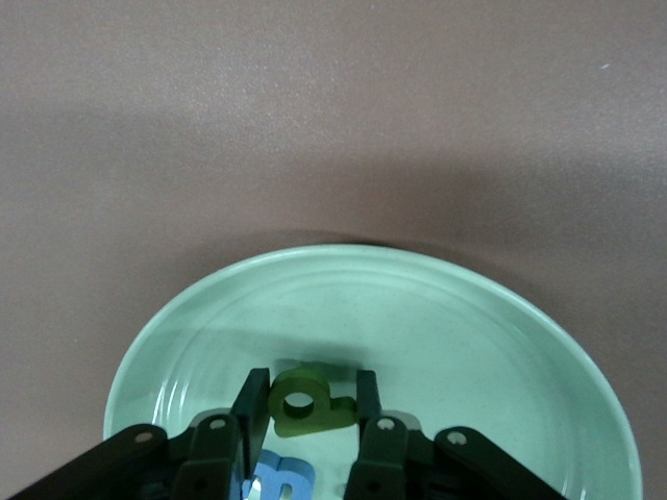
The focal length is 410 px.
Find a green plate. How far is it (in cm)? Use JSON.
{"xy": [462, 353], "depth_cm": 15.6}
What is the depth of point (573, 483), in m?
0.153
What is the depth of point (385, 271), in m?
0.145
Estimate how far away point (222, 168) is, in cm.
15.5
